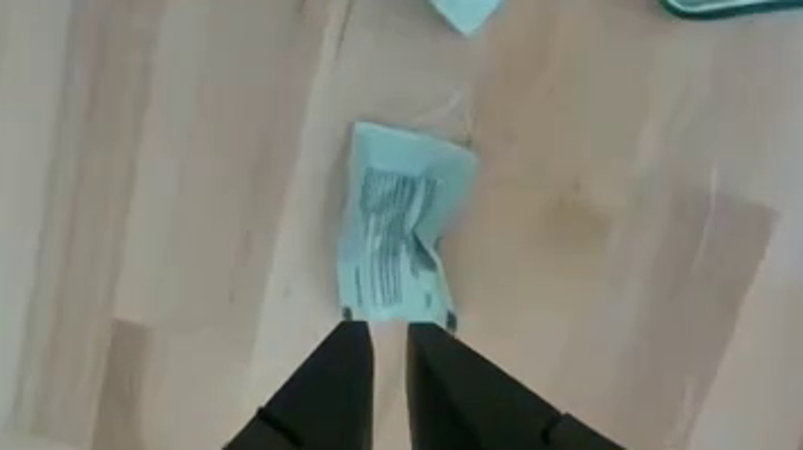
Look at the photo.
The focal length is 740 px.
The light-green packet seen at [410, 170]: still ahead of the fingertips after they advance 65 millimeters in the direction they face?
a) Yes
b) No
a
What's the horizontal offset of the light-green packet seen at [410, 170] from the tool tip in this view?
Right: 11 millimeters.
